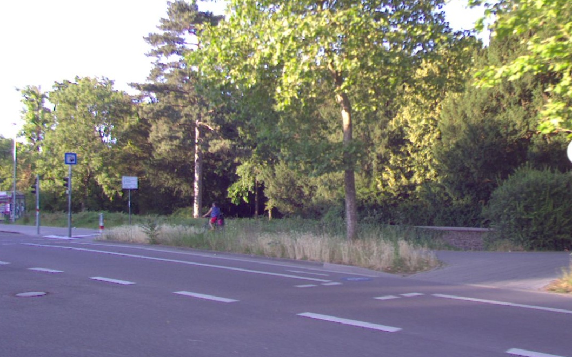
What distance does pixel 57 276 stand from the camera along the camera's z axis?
12.1 metres

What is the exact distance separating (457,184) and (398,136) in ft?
25.6

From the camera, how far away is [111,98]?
6593 centimetres

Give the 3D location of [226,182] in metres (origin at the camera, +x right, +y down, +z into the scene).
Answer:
(-8.35, 0.61, 76.78)

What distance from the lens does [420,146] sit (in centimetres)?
3714

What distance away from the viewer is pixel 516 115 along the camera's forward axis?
27316 mm

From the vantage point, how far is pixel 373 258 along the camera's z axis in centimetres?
1439

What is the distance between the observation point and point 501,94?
28.4m

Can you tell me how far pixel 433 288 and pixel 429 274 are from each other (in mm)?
2247

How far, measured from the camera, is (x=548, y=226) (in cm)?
2047

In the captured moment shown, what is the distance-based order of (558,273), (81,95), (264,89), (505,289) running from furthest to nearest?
1. (81,95)
2. (264,89)
3. (558,273)
4. (505,289)

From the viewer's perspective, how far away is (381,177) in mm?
38512

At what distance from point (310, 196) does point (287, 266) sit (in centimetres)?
3440

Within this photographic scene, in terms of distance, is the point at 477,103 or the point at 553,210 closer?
the point at 553,210

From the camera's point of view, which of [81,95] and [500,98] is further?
[81,95]

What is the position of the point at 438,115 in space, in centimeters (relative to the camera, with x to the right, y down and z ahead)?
(1102, -442, 3838)

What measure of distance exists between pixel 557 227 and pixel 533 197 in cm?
153

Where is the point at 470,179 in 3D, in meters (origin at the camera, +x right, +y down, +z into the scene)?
(11.49, 0.05, 32.93)

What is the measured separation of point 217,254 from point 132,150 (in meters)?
66.8

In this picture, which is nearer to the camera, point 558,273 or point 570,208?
point 558,273

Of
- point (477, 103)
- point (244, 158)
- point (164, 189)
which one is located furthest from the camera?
point (164, 189)

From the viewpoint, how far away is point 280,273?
1334cm

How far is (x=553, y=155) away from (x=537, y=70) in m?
18.0
